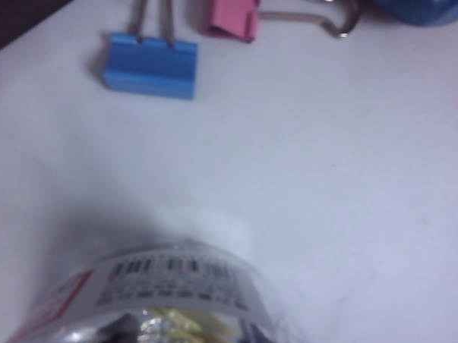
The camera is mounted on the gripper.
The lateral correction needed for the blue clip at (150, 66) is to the left.
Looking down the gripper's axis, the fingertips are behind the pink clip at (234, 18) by 5cm.
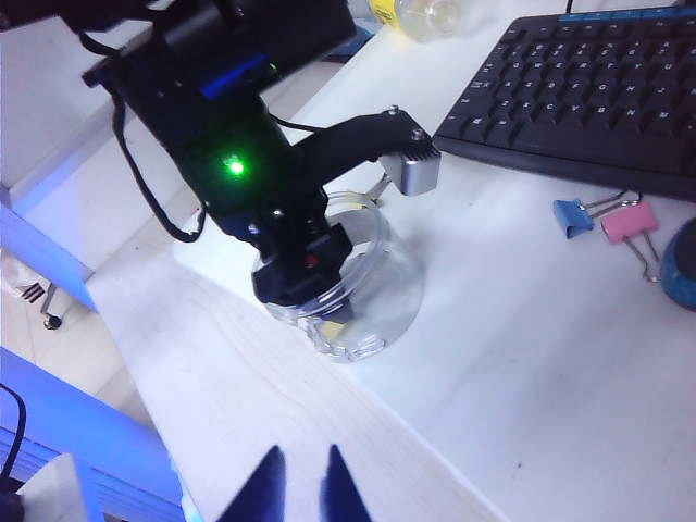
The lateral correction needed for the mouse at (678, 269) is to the right.
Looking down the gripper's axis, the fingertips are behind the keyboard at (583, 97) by 29cm.
